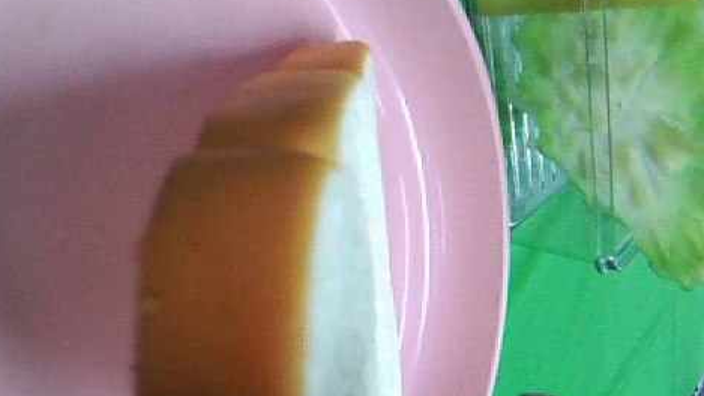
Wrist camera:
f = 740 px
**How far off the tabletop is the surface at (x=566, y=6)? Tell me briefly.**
Its height is 0.033 m.

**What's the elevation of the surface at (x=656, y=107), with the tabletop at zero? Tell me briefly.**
Its height is 0.065 m.

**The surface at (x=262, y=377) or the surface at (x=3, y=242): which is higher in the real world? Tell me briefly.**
The surface at (x=262, y=377) is higher.

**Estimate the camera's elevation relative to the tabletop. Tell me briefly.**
The camera is at 0.136 m.

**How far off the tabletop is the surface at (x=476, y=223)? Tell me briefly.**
Its height is 0.021 m.

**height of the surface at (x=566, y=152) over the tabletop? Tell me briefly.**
Its height is 0.028 m.

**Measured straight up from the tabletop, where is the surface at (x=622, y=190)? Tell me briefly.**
It's 0.051 m up.

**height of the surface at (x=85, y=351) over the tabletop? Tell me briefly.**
It's 0.000 m up.

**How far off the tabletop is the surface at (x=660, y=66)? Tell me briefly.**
Its height is 0.065 m.

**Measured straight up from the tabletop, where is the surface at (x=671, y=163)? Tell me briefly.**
It's 0.071 m up.

